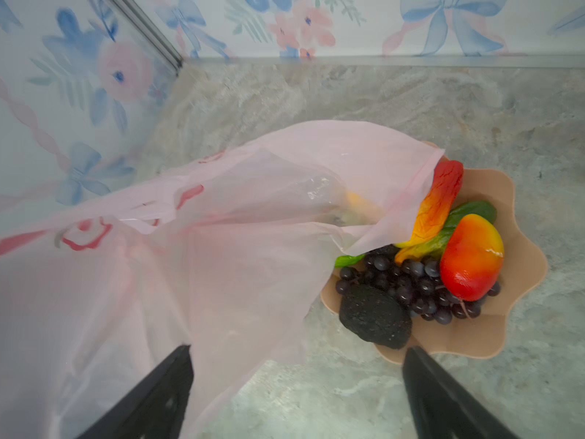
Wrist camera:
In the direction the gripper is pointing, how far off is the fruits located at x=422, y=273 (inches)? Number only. 6.6
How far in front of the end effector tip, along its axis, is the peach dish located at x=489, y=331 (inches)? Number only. 4.9
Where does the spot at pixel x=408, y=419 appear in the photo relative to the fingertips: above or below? below
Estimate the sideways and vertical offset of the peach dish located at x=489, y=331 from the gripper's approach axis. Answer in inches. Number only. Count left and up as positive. -7.8, -5.1
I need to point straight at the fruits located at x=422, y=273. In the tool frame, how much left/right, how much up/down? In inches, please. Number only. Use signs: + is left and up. -5.4, -3.6
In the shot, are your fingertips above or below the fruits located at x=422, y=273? below
